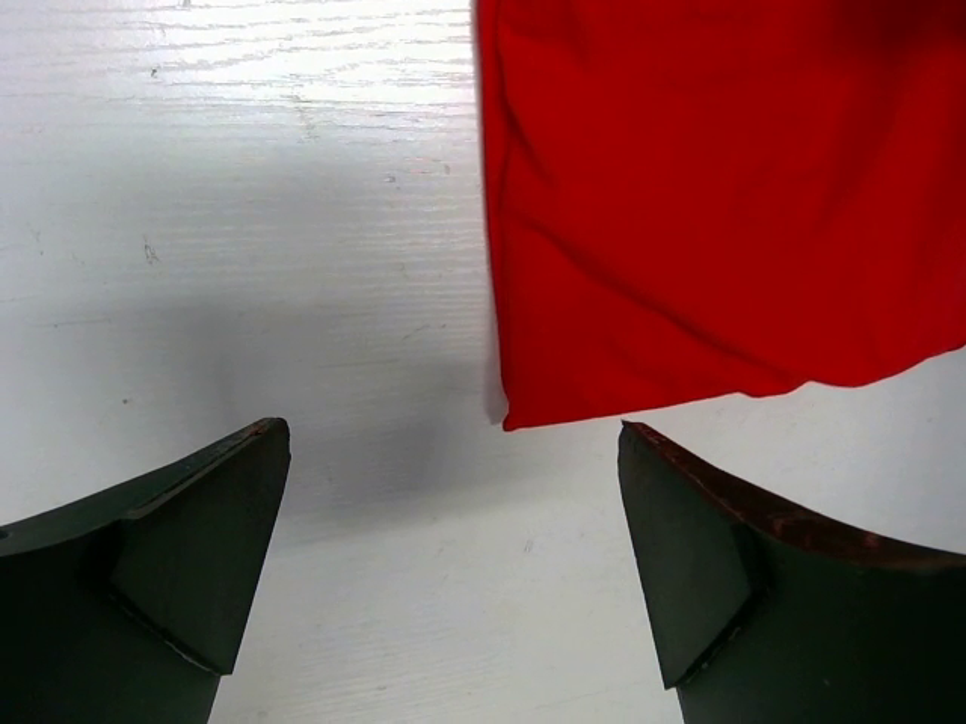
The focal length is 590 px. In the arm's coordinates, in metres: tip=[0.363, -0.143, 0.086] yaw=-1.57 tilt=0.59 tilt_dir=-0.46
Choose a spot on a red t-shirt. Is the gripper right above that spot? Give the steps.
Red t-shirt: at (726, 180)
Where the gripper would land: (400, 344)
Error right in the picture ≈ 0.113 m
Error up in the picture ≈ 0.057 m
Picture right, in the arm's axes = (cos(yaw), sin(yaw)) = (cos(-1.57), sin(-1.57)) = (0.001, -1.000)
Picture up, in the arm's axes = (-sin(yaw), cos(yaw)) = (1.000, 0.001)
Move = error right · picture right + error up · picture up = 0.113 · (0.001, -1.000) + 0.057 · (1.000, 0.001) = (0.057, -0.113) m
New position = tip + move = (0.363, -0.143) + (0.057, -0.113) = (0.420, -0.256) m
Distance to move = √(0.057² + (-0.113)²) = 0.127 m
Lined up (within 0.02 m)? 0.127 ≥ 0.02, so no
